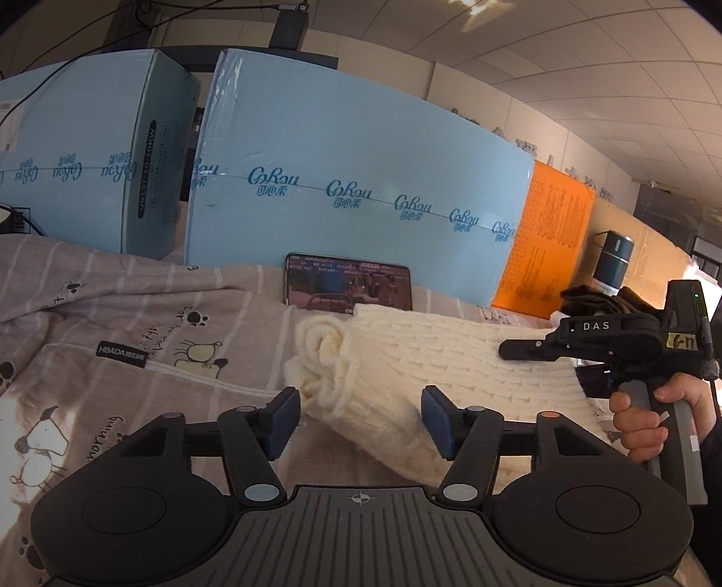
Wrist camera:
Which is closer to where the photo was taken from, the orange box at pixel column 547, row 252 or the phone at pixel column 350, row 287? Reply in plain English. Between the orange box at pixel column 547, row 252 and the phone at pixel column 350, row 287, the lens is nearest to the phone.
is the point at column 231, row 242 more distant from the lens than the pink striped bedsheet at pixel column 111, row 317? yes
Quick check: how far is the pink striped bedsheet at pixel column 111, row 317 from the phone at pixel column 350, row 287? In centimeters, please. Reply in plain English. Going straight from the pink striped bedsheet at pixel column 111, row 317 to the phone at pixel column 350, row 287 covers 25.9 cm.
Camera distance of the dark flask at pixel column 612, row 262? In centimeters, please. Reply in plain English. From the look of it, the dark flask at pixel column 612, row 262 is 51.8 cm from the camera.
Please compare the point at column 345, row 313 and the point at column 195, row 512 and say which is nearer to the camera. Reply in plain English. Measured from the camera, the closer of the point at column 345, row 313 and the point at column 195, row 512 is the point at column 195, row 512.
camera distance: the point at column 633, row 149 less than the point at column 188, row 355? no
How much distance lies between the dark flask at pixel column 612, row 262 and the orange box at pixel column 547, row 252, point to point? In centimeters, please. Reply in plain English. In the real scene, the dark flask at pixel column 612, row 262 and the orange box at pixel column 547, row 252 are separated by 14.0 cm, point to point.
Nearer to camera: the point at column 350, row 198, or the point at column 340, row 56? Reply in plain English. Checking the point at column 350, row 198 against the point at column 340, row 56, the one with less depth is the point at column 350, row 198.
